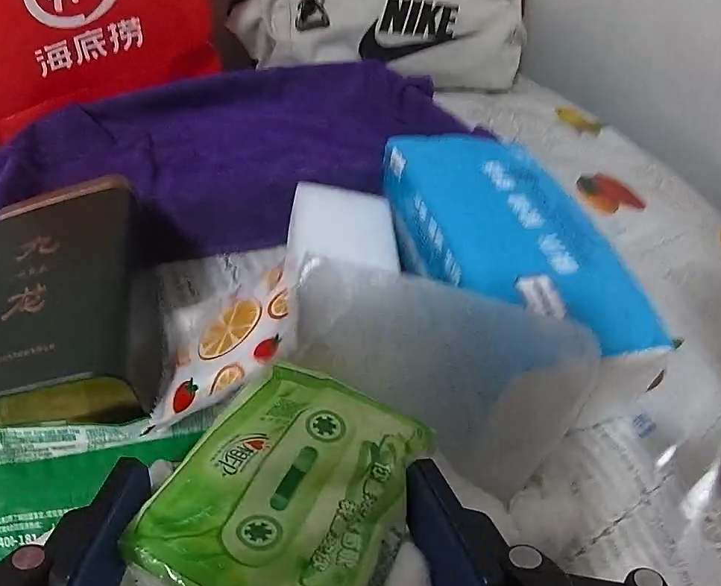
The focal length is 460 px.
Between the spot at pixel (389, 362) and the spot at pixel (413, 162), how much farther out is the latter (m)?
0.08 meters
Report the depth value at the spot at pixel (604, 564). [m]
0.14 meters
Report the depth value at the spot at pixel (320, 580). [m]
0.08 meters
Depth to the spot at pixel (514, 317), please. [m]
0.14 meters
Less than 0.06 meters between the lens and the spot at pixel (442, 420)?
no
